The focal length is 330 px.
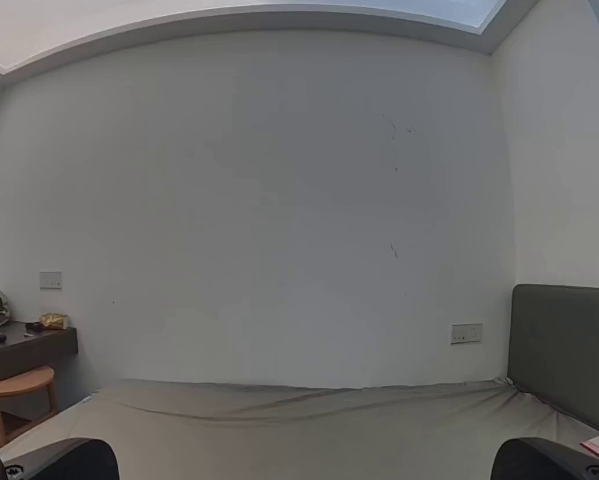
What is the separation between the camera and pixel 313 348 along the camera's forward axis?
1427 millimetres

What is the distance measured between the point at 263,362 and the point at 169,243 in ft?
2.33

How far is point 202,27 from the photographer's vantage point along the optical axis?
1.54m

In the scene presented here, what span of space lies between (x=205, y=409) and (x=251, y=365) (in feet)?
1.10

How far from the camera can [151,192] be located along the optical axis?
1510mm

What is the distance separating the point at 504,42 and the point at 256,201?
164.4 centimetres

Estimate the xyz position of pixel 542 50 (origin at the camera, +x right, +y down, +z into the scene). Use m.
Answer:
(1.127, -0.945, 1.130)

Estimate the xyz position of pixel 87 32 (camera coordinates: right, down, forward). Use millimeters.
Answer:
(-1311, -1342, 1544)

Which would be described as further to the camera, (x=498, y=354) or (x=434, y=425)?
(x=498, y=354)

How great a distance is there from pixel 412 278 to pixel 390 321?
0.22 metres

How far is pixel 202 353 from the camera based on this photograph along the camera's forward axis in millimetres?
1427

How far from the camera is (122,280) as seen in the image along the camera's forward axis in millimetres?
1465

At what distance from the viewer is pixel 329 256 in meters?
1.47

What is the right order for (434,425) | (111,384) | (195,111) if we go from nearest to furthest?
(434,425) < (111,384) < (195,111)

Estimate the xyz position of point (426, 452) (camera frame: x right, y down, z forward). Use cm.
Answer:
(38.6, 63.2, 80.3)

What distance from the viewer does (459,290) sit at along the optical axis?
1.45m

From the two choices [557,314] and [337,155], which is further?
[337,155]

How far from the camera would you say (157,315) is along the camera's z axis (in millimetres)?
1446

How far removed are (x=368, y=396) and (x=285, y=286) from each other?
609 millimetres

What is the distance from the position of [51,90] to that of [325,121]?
68.82 inches

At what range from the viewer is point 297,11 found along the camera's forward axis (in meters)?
1.46

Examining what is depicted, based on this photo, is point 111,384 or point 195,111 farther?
point 195,111

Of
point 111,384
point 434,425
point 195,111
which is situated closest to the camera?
point 434,425
